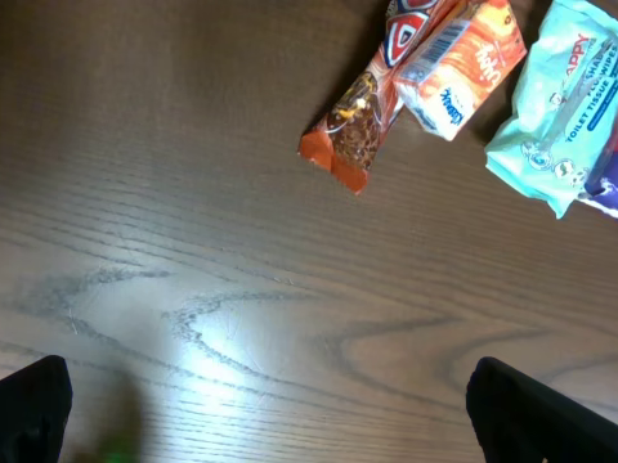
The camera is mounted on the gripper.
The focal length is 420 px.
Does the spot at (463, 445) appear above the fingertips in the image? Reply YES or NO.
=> NO
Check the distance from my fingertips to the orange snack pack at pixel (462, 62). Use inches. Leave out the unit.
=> 8.7
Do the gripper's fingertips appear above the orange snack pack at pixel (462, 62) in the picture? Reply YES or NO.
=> NO
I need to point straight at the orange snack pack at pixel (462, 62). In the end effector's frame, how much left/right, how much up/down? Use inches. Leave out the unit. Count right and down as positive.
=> (4.4, -2.2)
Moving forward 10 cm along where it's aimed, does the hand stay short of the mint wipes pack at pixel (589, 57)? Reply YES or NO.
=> YES
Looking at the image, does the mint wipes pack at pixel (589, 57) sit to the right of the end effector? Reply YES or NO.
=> YES
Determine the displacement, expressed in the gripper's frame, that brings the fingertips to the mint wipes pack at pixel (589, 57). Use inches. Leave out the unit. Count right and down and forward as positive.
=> (7.6, -2.2, 7.8)
